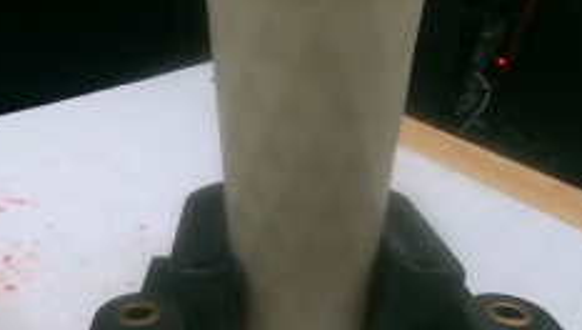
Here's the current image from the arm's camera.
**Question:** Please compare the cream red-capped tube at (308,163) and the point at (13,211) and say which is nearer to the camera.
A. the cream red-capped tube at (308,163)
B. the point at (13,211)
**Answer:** A.

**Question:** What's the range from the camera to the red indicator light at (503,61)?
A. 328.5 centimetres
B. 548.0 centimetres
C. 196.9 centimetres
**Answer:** C.

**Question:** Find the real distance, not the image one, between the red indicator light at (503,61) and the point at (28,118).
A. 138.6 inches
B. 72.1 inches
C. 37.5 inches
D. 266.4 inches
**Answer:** B.

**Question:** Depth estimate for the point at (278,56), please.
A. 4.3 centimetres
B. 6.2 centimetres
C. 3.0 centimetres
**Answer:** B.

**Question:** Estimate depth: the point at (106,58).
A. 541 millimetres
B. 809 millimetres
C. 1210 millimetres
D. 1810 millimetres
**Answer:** C.

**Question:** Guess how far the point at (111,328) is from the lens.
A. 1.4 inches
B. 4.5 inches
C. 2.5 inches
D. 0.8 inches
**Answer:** C.

